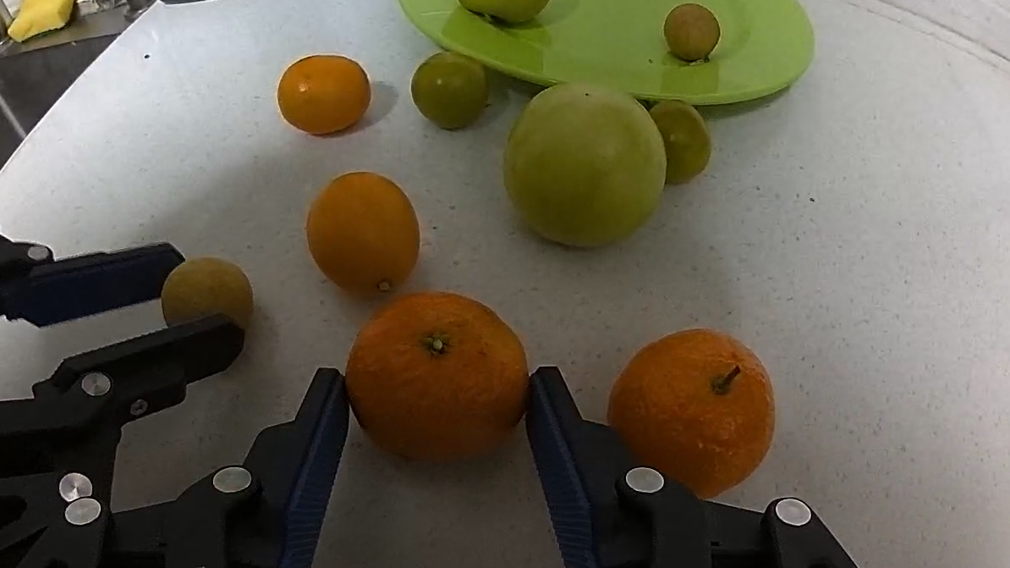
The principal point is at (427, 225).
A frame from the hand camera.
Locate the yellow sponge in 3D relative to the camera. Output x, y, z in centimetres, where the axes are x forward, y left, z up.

(37.9, 39.2, 23.0)

